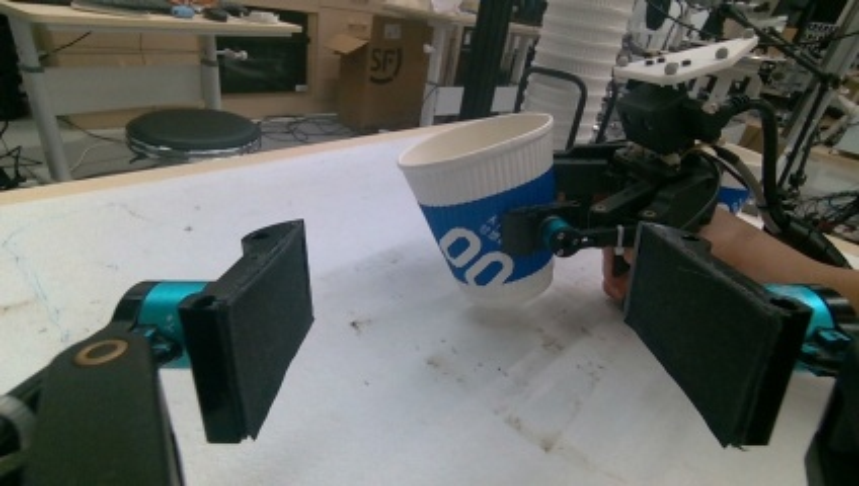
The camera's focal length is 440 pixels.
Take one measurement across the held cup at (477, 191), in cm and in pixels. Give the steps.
True span ≈ 11.1 cm
Edges: (475, 119), (481, 301)
Apparent span = √((481 − 475)² + (301 − 119)²) = 182 px
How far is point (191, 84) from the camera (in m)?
1.806
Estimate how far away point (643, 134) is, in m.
0.247
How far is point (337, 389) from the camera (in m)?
0.212
